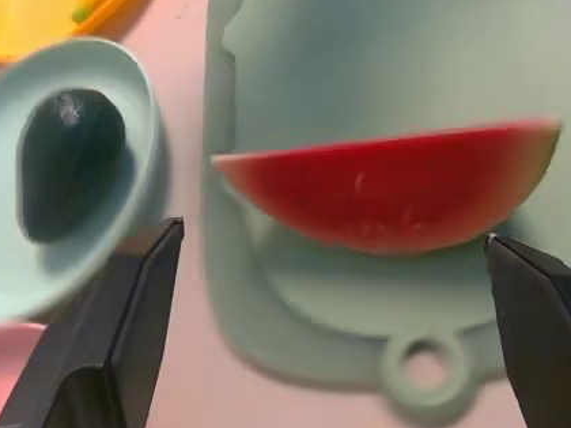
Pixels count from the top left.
- In three-dimensional space, how far apart are the point at column 75, row 343 and the point at column 533, row 375 (millimetres)? A rough figure will do. Just the number.
= 82
- From the camera, how far is the point at column 524, row 322 (millimetres)? A rough figure will do. Just the number.
= 105
- Depth to the point at column 75, row 343, please. In millimetres, please. A rough figure will do. Just the number.
= 84
- In this picture, how far from the camera is the point at column 529, row 288 (millimetres)? A rough figure will do. Just the number.
= 104
- The point at column 147, row 336 to the point at column 56, row 351, how far (millimetres)? A rough figure will do. Just the number.
= 20
- Tell me the distance from the viewpoint to the point at column 147, row 336. In millimetres, please. A rough figure will do. Just the number.
= 101
- camera to the point at column 533, row 375 distance pls
In millimetres, please. A rough figure will do. Just the number.
= 100
